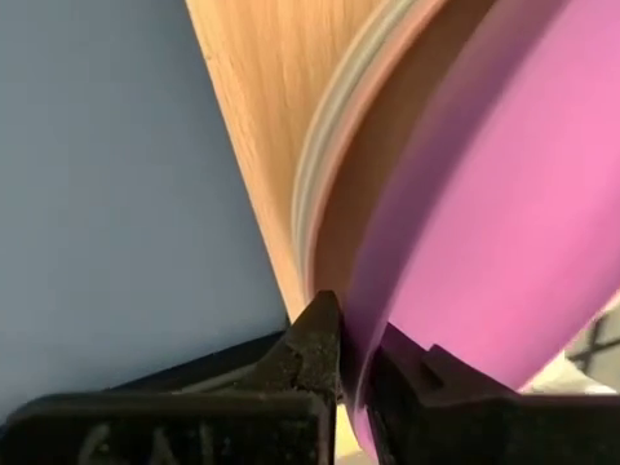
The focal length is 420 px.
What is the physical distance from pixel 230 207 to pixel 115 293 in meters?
0.083

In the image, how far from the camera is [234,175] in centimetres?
21.0

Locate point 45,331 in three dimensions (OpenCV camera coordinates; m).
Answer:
(-0.150, 0.056, 0.231)

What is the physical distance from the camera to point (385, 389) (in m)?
0.072

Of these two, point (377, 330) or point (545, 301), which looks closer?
point (377, 330)

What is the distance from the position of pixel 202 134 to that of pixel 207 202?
36mm

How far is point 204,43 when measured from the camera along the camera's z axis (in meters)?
0.136

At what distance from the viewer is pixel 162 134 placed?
0.190 meters

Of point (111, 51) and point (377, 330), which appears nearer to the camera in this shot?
point (377, 330)

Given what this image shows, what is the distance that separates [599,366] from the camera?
6.839ft

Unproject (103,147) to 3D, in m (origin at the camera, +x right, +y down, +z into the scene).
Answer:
(-0.093, -0.038, 0.186)

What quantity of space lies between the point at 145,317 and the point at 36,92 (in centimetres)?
13.2

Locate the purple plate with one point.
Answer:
[530, 206]

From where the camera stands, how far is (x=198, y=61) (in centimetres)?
17.8

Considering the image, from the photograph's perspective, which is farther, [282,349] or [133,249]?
[133,249]

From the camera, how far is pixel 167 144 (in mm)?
193

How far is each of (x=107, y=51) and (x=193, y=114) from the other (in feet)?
0.136

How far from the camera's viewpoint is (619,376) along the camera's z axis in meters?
2.192
